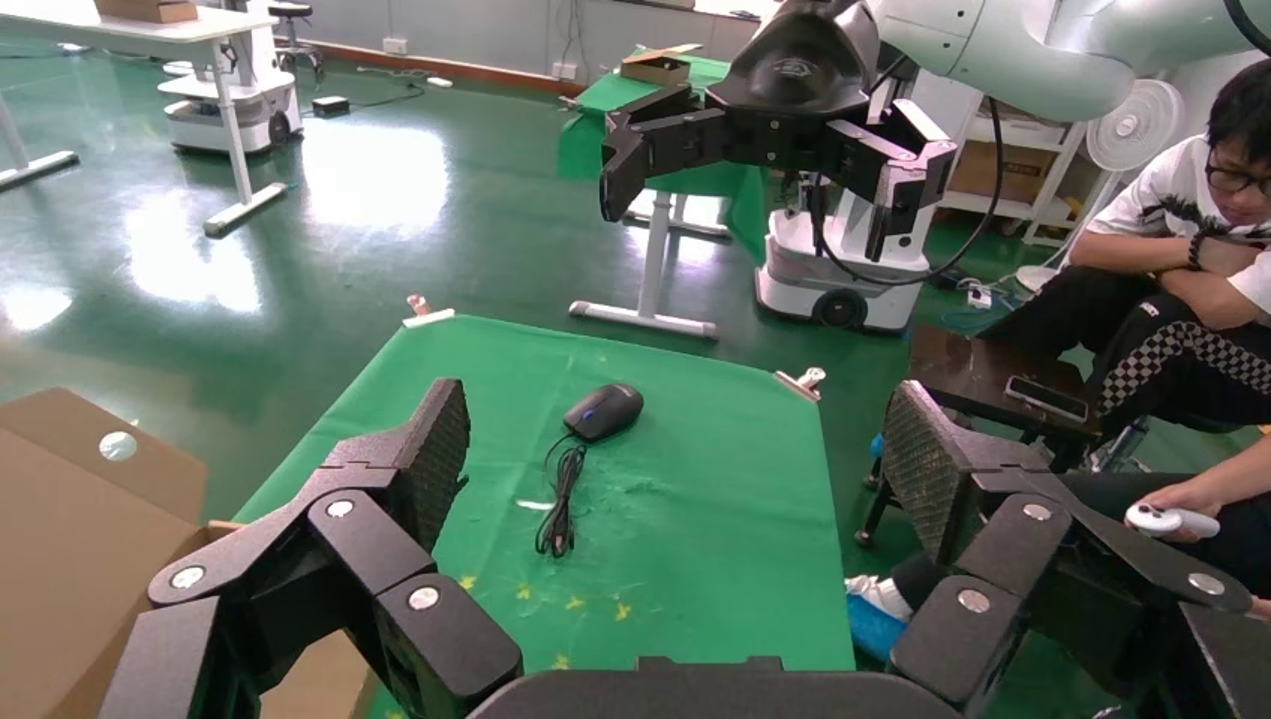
**Question:** Planning a pinch grasp on the mouse: how wide is it? No need to be exact.
**Answer:** 6 centimeters

**Question:** Tell me the distance between the camera and the mouse. No need to be exact.
**Answer:** 75 centimeters

